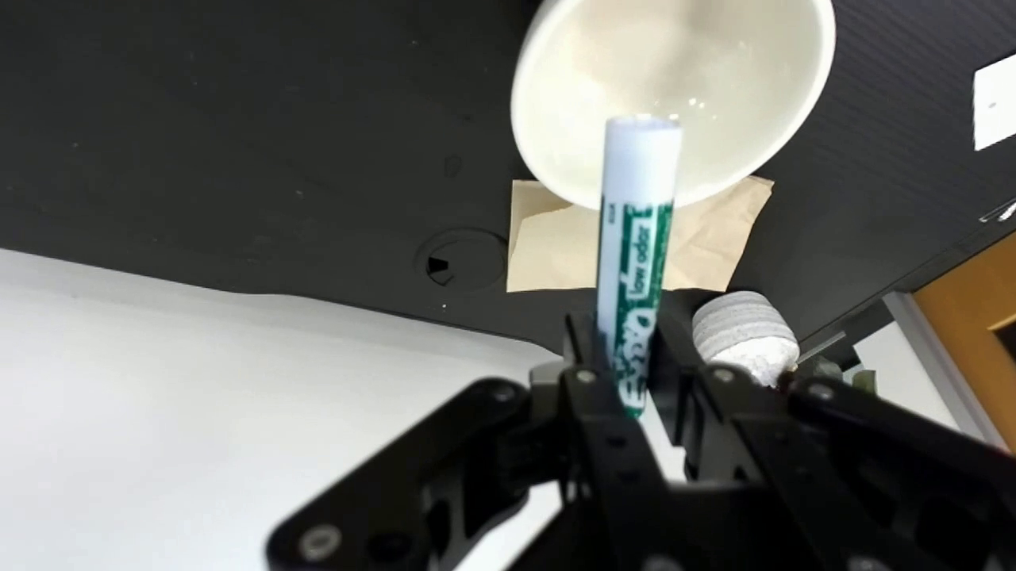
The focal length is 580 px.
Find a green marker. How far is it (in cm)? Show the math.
Location: (635, 262)
Edge pixels: (597, 262), (664, 270)
Size in pixels = √((664 - 597)² + (270 - 262)²) = 67 px
Physical size ≈ 1.6 cm
Distance = focal length × physical size / size in pixels = 580 × 1.6 / 67 = 13.9 cm
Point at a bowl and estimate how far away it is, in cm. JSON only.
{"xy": [675, 88], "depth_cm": 30.1}
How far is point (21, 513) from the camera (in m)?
0.392
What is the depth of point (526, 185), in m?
0.362
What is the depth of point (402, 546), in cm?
8.6
